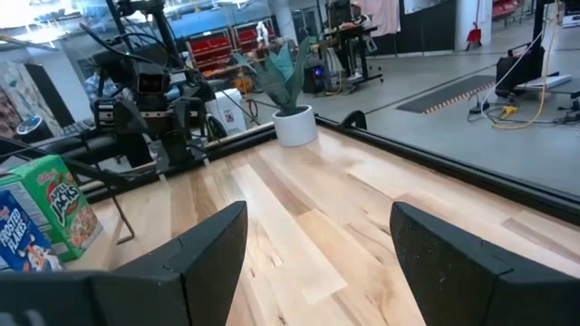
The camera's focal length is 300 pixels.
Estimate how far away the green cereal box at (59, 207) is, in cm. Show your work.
Actual size ~ 12.8 cm
Opposite edges: (23, 165), (90, 243)
Size in the image = sqrt((90 - 23)**2 + (243 - 165)**2) = 103 px
Distance from the camera = focal length * actual size / size in the image = 300 * 12.8 / 103 = 37.3 cm
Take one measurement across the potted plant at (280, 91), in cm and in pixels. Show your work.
Actual size ~ 23.3 cm
Opposite edges: (272, 53), (293, 146)
Size in the image = sqrt((293 - 272)**2 + (146 - 53)**2) = 95 px
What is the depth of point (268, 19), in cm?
495.2
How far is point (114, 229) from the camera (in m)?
0.44
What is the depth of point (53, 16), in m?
4.03
